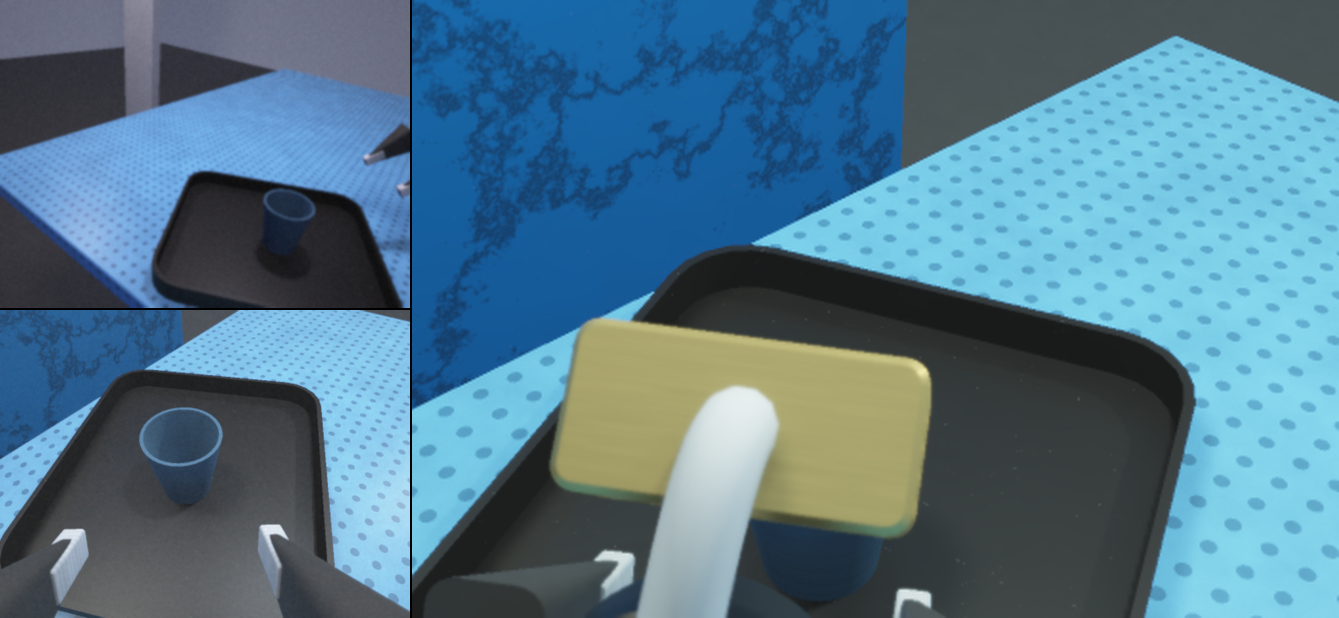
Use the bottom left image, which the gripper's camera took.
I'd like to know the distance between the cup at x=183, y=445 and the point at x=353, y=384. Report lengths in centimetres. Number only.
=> 28.8
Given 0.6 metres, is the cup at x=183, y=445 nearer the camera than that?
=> yep
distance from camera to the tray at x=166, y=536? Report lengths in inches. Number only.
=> 10.4
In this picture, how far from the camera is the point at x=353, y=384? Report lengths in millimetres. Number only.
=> 414
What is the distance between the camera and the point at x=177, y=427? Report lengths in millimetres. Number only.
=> 277
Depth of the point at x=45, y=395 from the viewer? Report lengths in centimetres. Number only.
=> 66.0
